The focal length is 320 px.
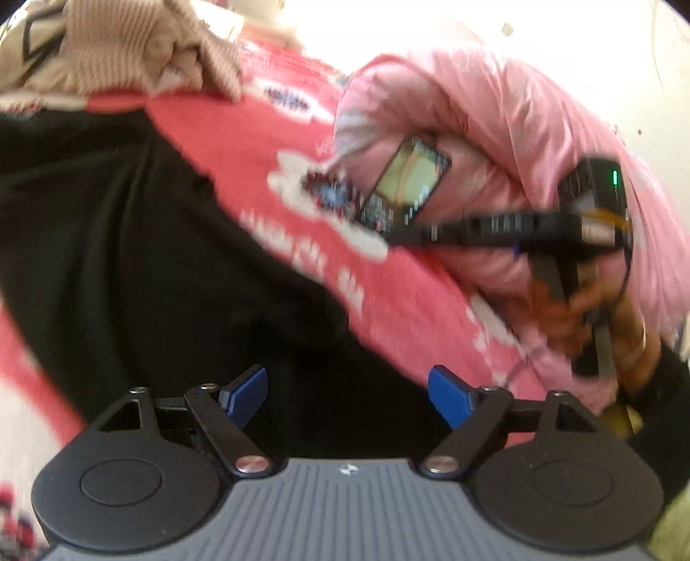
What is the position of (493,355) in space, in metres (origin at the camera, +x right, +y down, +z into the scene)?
(0.211, 0.088, 0.422)

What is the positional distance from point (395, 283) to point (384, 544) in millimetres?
370

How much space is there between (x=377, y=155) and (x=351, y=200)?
0.275 ft

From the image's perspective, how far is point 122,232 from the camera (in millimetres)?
199

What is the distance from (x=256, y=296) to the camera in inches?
9.68

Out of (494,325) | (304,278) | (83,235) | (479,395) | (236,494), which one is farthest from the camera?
(494,325)

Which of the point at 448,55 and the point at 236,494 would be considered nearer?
the point at 236,494

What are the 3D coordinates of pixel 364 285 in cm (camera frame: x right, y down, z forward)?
(2.0, -0.9, 36.0)

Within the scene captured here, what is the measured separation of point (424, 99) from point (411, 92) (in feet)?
0.068

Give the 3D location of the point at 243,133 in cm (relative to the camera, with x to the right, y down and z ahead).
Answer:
(-16.1, -25.2, 44.1)

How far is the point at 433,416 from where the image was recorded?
284 mm

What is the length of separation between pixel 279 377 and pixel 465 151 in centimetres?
41.6

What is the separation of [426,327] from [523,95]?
0.345m

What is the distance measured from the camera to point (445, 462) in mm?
59

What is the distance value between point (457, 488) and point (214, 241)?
0.831 feet

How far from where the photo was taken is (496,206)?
447 millimetres

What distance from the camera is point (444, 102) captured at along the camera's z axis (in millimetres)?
380

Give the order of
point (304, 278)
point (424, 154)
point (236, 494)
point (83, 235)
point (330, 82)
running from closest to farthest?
1. point (236, 494)
2. point (83, 235)
3. point (304, 278)
4. point (424, 154)
5. point (330, 82)

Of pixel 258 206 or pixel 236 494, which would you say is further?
pixel 258 206

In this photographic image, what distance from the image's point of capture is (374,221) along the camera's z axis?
460 millimetres

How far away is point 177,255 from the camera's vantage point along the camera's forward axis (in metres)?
0.222

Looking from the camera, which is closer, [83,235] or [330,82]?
[83,235]

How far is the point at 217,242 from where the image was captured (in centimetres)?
25.2
